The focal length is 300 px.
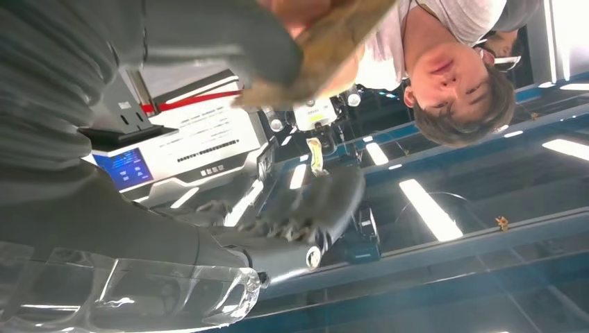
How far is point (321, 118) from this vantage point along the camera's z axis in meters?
2.063
